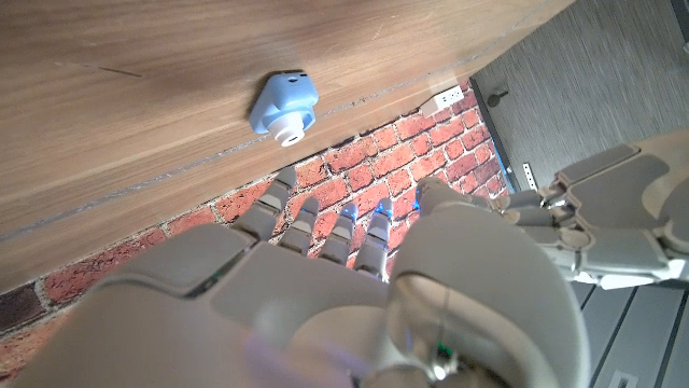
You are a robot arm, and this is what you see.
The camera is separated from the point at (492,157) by 100.2 cm.
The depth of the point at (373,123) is 68.1 cm.
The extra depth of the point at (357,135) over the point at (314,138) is 21.6 cm.
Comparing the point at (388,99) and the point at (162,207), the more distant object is the point at (388,99).
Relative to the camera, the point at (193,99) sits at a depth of 20.0 cm.
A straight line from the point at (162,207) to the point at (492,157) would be 111.5 cm long.
